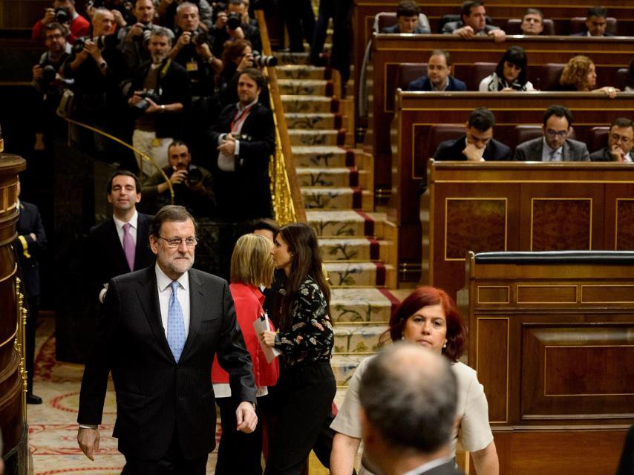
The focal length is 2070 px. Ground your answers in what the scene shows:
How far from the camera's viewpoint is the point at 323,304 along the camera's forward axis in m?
7.65

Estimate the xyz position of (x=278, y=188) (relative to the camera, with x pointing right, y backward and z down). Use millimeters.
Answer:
(-242, -13102, -308)

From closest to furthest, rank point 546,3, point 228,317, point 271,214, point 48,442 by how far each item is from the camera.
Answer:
point 228,317, point 48,442, point 271,214, point 546,3

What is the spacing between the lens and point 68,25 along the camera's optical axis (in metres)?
17.7

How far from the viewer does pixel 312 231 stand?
25.8ft

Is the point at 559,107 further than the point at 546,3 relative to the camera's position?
No

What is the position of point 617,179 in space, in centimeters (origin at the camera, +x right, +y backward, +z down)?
(156, -1077, -30)

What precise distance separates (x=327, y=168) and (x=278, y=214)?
1.51m

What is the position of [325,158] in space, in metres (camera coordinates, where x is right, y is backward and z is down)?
(0.06, -14.69, -0.56)

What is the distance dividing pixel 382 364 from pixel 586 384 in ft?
17.2

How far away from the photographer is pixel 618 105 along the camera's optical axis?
1262cm

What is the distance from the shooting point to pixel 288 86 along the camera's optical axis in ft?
53.7

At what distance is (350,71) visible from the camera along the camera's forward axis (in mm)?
15914

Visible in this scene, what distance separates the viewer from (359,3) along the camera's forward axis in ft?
51.5

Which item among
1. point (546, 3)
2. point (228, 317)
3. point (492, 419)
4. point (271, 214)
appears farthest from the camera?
point (546, 3)

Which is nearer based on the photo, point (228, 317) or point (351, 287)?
point (228, 317)

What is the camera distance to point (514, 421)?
8.06m

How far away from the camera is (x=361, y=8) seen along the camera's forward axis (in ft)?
51.5

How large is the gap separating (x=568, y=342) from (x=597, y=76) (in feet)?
21.9

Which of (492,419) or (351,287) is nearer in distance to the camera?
(492,419)

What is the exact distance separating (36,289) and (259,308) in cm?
402

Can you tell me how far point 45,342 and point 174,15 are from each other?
2851 millimetres

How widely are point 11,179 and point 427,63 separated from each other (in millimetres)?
6714
